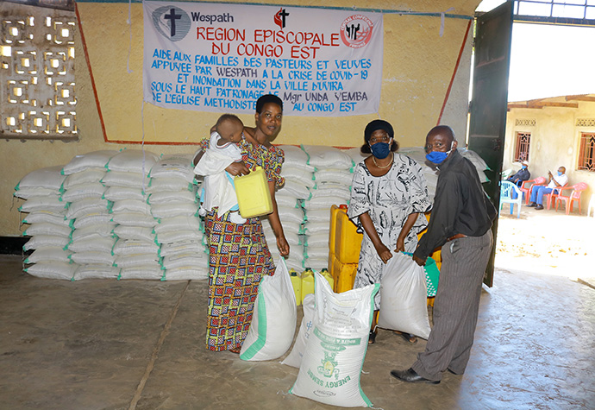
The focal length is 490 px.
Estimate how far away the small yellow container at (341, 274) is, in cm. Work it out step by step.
Edge pixels: (335, 257), (335, 292)
Physical size ≈ 30.8 cm
Apparent size = 292 - 257 = 35 px
Depth = focal length · physical size / apparent size = 490 · 30.8 / 35 = 431.2 cm
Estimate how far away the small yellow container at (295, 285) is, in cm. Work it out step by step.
Edge pixels: (291, 268), (300, 305)
Physical size ≈ 35.1 cm
Apparent size = √((300 - 291)² + (305 - 268)²) = 38 px
Depth = focal length · physical size / apparent size = 490 · 35.1 / 38 = 452.6 cm
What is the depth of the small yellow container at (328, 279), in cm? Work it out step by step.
Edge pixels: (320, 271), (333, 290)
Physical size ≈ 21.6 cm
Apparent size = √((333 - 320)² + (290 - 271)²) = 23 px
Depth = focal length · physical size / apparent size = 490 · 21.6 / 23 = 460.2 cm
